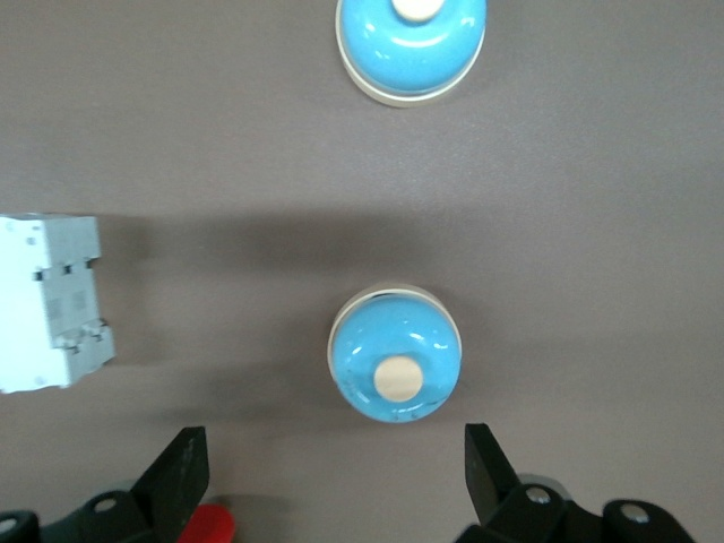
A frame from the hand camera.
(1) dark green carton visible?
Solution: No.
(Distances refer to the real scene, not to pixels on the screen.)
(2) need distance the point at 438,97 to the point at 606,313
Solution: 13.4 cm.
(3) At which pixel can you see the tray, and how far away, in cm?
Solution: I don't see any tray in this image.
(4) Find the white circuit breaker. Give the pixel, then the depth in cm.
Solution: 51,300, 18.8 cm
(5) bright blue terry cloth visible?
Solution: No.
(6) need distance the point at 553,50 to the point at 27,117
Solution: 24.6 cm.
